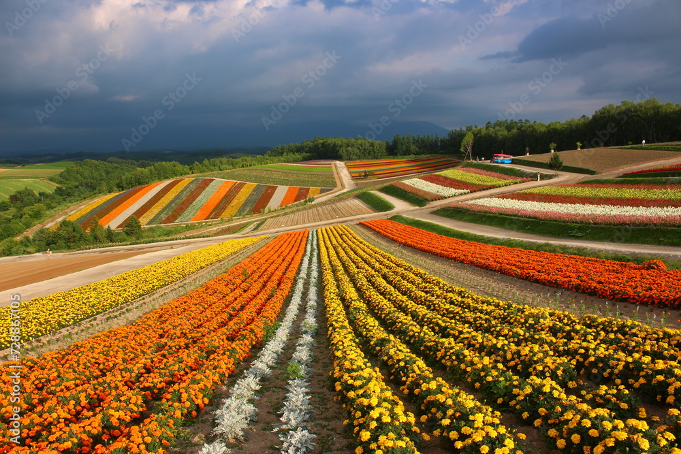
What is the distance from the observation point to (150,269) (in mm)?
28766

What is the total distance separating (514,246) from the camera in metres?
28.2

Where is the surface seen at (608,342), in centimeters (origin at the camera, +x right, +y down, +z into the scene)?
(667, 288, 918)

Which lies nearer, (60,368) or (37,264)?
(60,368)

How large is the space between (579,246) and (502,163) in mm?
58997

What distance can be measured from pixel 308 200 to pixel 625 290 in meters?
67.4

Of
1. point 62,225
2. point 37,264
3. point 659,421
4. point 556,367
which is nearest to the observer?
point 659,421

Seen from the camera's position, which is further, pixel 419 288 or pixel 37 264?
pixel 37 264

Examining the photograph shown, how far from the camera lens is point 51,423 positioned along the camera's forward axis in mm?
7797

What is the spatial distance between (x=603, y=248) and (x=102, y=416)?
27.8m

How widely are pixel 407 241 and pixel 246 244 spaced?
61.3 feet

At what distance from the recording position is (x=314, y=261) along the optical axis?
30.9 metres

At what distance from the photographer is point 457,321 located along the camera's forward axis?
1270 cm

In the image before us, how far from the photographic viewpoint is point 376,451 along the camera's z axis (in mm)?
5926

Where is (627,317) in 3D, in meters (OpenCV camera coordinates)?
(10.13, 3.20, 13.02)

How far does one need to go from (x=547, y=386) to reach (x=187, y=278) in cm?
2511

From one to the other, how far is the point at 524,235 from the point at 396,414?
2949 cm

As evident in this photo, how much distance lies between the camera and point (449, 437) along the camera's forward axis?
668 cm

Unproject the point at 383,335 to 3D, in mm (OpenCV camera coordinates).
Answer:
(1358, 3477, 11773)

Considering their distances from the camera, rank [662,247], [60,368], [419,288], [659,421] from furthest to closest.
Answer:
1. [662,247]
2. [419,288]
3. [60,368]
4. [659,421]

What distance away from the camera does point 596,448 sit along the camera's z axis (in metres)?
5.53

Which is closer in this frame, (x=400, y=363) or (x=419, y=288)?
(x=400, y=363)

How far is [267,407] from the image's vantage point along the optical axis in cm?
910
